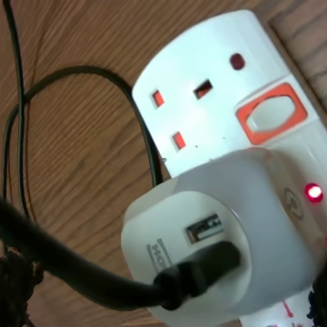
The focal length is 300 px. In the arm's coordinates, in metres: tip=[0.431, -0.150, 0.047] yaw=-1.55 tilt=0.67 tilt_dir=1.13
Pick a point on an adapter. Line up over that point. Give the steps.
Adapter: at (252, 209)
Where the gripper would land: (176, 269)
Offset right in the image ≈ 0.024 m
Offset up in the image ≈ 0.025 m
Image right, in the arm's axes = (cos(yaw), sin(yaw)) = (cos(-1.55), sin(-1.55)) = (0.021, -1.000)
Image up, in the arm's axes = (-sin(yaw), cos(yaw)) = (1.000, 0.021)
Move = offset right × image right + offset up × image up = 0.024 × (0.021, -1.000) + 0.025 × (1.000, 0.021) = (0.026, -0.023) m
New position = tip + move = (0.431, -0.150) + (0.026, -0.023) = (0.457, -0.173) m
Length of the move = √(0.026² + (-0.023)²) = 0.035 m
Lined up to begin with (within 0.02 m)? 0.035 ≥ 0.02, so no
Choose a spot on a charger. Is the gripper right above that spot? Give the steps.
Charger: at (201, 266)
Where the gripper would land: (176, 269)
Offset right in the image ≈ 0.019 m
Offset up in the image ≈ 0.016 m
Image right, in the arm's axes = (cos(yaw), sin(yaw)) = (cos(-1.55), sin(-1.55)) = (0.021, -1.000)
Image up, in the arm's axes = (-sin(yaw), cos(yaw)) = (1.000, 0.021)
Move = offset right × image right + offset up × image up = 0.019 × (0.021, -1.000) + 0.016 × (1.000, 0.021) = (0.016, -0.019) m
New position = tip + move = (0.431, -0.150) + (0.016, -0.019) = (0.447, -0.169) m
Length of the move = √(0.016² + (-0.019)²) = 0.025 m
Lined up (within 0.02 m)? 0.025 ≥ 0.02, so no
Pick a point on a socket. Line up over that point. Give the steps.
Socket: at (252, 54)
Where the gripper would land: (176, 269)
Offset right in the image ≈ 0.007 m
Offset up in the image ≈ 0.072 m
Image right, in the arm's axes = (cos(yaw), sin(yaw)) = (cos(-1.55), sin(-1.55)) = (0.021, -1.000)
Image up, in the arm's axes = (-sin(yaw), cos(yaw)) = (1.000, 0.021)
Move = offset right × image right + offset up × image up = 0.007 × (0.021, -1.000) + 0.072 × (1.000, 0.021) = (0.072, -0.005) m
New position = tip + move = (0.431, -0.150) + (0.072, -0.005) = (0.503, -0.155) m
Length of the move = √(0.072² + (-0.005)²) = 0.072 m
Lined up to begin with (within 0.02 m)? 0.072 ≥ 0.02, so no
